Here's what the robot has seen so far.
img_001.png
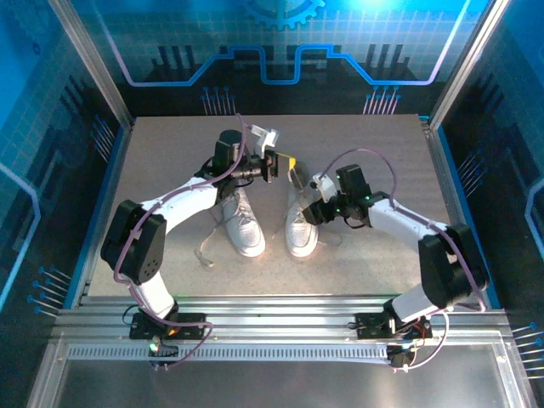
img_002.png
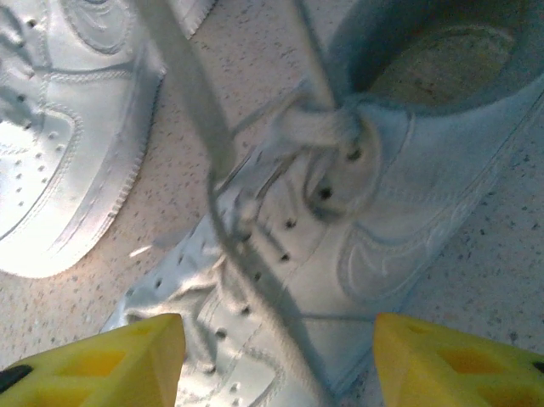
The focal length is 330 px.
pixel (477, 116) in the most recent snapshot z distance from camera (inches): 4
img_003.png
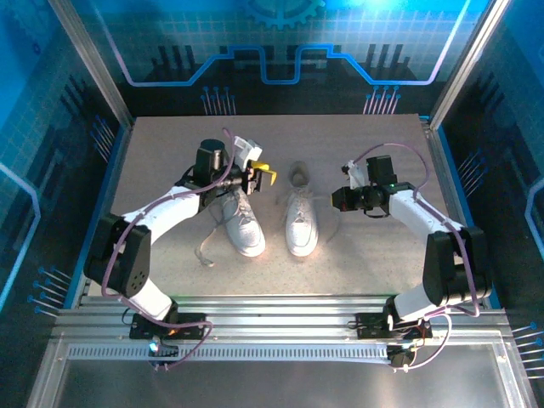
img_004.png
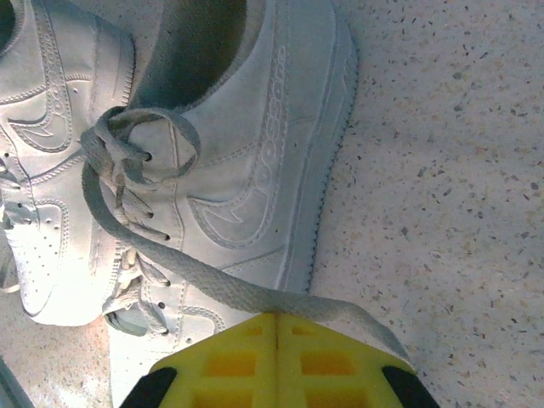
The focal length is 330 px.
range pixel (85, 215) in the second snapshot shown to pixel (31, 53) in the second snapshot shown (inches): 4
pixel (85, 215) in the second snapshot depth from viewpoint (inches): 8
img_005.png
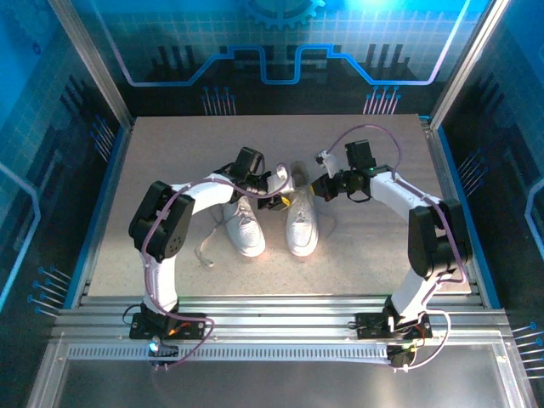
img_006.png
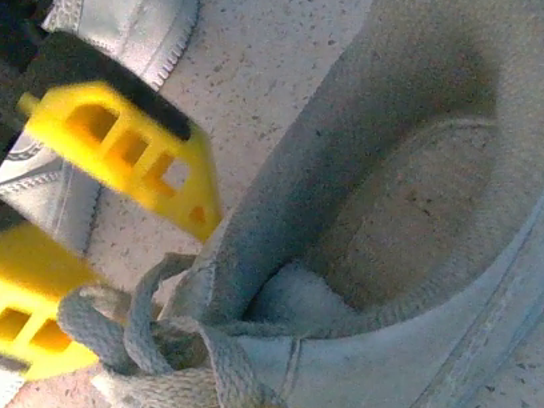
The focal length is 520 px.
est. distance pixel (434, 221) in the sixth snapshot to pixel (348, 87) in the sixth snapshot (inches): 3
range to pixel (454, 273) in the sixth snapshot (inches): 4
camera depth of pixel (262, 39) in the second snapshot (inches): 9
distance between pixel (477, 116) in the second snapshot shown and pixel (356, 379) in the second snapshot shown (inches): 5
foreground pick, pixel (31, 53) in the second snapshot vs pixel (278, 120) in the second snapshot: pixel (278, 120) in the second snapshot
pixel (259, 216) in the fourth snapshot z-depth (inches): 6
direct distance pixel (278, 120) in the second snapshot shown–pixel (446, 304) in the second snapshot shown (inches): 5
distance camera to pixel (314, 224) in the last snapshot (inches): 6
